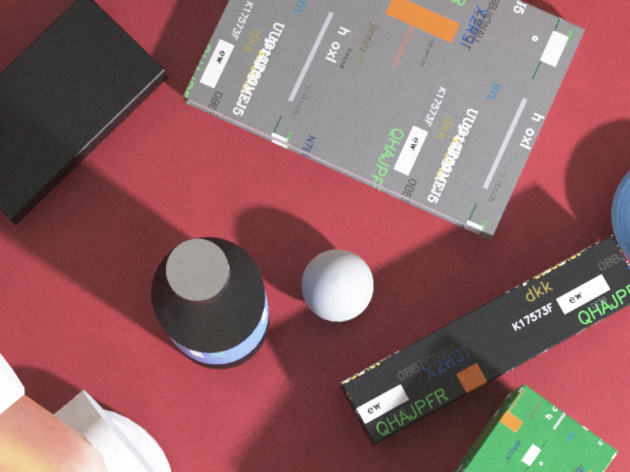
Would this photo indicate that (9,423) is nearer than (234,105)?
Yes

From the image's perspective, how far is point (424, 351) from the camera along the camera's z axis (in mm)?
1058

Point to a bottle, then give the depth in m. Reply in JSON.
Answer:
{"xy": [212, 302], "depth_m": 0.890}

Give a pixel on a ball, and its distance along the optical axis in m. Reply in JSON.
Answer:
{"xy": [337, 285], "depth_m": 1.059}

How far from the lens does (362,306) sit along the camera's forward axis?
107.0 cm

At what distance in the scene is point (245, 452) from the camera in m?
1.09

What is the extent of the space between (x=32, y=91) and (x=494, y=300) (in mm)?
304

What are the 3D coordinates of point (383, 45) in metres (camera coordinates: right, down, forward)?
(0.041, -0.116, 1.105)

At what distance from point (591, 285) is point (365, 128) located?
6.49 inches

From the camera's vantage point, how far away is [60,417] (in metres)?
0.97

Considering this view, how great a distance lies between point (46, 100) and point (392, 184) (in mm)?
215

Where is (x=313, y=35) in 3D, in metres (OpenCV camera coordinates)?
(-0.001, -0.122, 1.106)

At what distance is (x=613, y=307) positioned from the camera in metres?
1.06

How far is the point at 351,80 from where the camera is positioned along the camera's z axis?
1.10 metres

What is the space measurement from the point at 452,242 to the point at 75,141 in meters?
0.24

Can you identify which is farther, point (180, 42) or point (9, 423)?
point (180, 42)

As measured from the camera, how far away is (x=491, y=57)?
110.4 cm

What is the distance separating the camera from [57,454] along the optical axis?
2.712 ft
